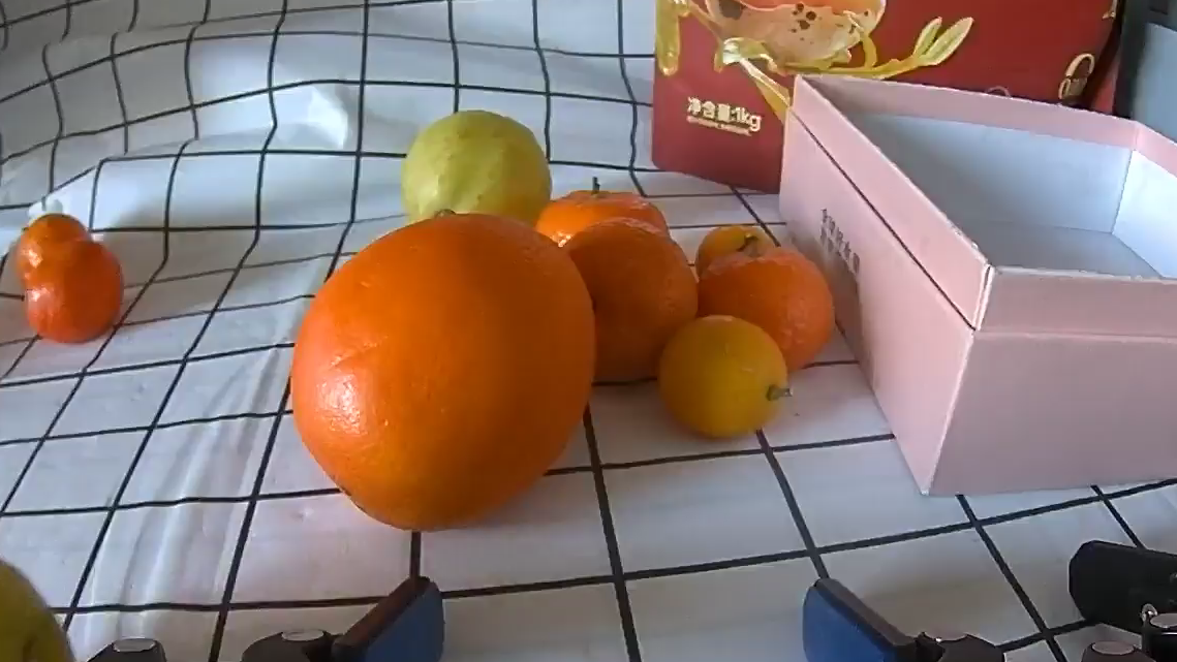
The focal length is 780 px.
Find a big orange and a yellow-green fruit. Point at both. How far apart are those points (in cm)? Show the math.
Big orange: pixel (440, 381), depth: about 15.0 cm
Yellow-green fruit: pixel (474, 158), depth: about 26.8 cm
Difference in the image plane: about 8.8 cm
Depth difference = 26.8 - 15.0 = 11.8 cm
Total distance = sqrt(difference in the image plane^2 + depth difference^2) = sqrt(8.8^2 + 11.8^2) = 14.7 cm
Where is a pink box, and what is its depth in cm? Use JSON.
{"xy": [1066, 302], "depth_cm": 15.6}
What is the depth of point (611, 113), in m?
0.380
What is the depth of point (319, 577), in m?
0.171
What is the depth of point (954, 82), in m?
0.312
